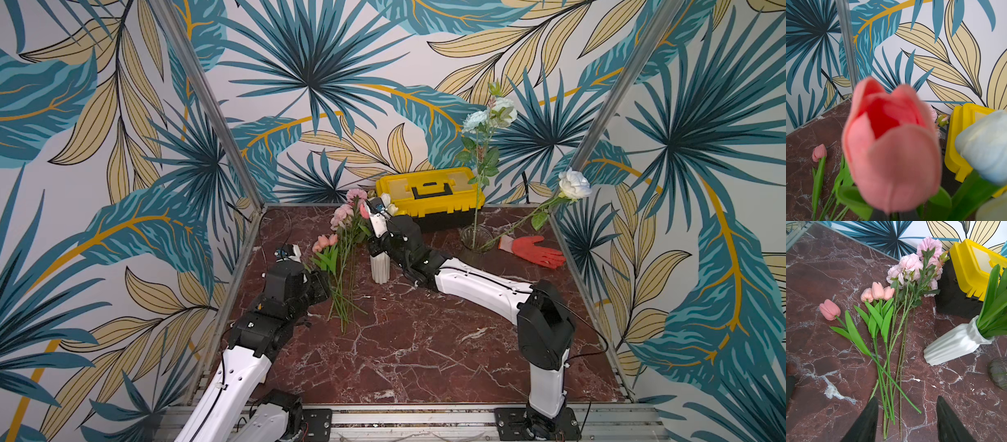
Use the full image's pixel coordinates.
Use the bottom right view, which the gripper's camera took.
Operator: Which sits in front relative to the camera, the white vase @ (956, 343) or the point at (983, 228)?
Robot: The white vase @ (956, 343)
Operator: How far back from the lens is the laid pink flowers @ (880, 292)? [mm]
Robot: 345 mm
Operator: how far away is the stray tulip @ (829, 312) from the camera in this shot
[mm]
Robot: 302 mm
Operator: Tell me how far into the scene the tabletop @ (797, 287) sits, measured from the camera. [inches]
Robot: 13.1 in
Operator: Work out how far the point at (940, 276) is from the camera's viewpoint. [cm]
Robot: 39.5 cm
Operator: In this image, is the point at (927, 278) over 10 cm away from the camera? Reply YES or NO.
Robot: YES
